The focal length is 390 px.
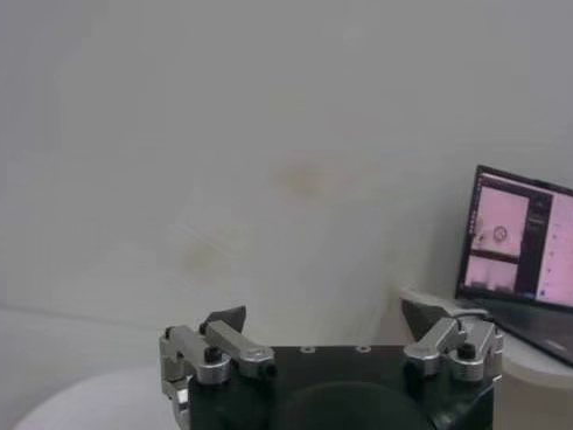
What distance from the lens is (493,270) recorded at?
69.5 cm

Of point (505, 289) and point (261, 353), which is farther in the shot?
point (505, 289)

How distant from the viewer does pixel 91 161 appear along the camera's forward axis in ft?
2.234

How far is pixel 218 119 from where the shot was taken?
705 millimetres

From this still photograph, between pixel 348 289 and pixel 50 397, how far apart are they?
505 mm

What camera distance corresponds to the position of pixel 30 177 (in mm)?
669

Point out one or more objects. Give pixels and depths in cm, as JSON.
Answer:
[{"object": "lit laptop", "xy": [540, 252], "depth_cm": 71.7}]

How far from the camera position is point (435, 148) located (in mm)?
766

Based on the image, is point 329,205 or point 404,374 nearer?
point 404,374

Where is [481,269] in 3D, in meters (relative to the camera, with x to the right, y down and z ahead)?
(0.362, 0.101, 0.690)

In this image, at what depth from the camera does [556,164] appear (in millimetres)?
810

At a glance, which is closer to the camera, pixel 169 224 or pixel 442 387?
pixel 442 387

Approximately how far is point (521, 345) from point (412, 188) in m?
0.358

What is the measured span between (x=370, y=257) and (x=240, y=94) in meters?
0.398

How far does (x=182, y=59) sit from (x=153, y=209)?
0.888 feet

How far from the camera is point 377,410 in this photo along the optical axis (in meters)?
0.121

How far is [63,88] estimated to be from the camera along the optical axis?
2.189ft

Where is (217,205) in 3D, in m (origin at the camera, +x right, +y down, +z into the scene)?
(-0.125, -0.018, 0.715)
